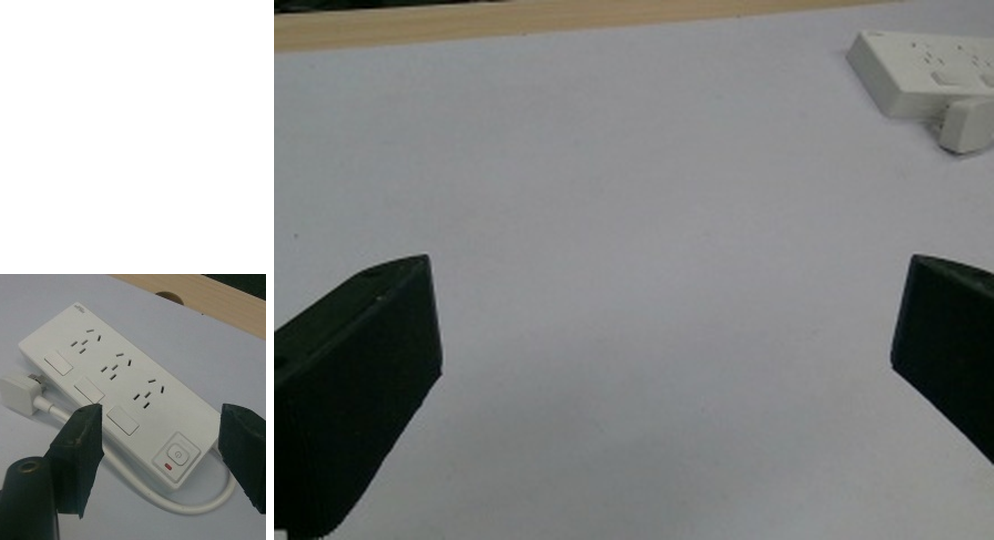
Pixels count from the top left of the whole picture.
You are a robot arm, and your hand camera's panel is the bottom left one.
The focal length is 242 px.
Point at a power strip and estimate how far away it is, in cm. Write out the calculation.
Pixel: (126, 391)
Edge pixels: (49, 322), (202, 457)
Span in pixels = √((202 - 49)² + (457 - 322)²) = 204 px
True span ≈ 21.0 cm
Depth = focal length × true span / span in pixels = 242 × 21.0 / 204 = 24.9 cm
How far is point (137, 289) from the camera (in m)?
0.32
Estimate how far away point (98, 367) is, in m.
0.24
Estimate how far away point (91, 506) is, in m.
0.22
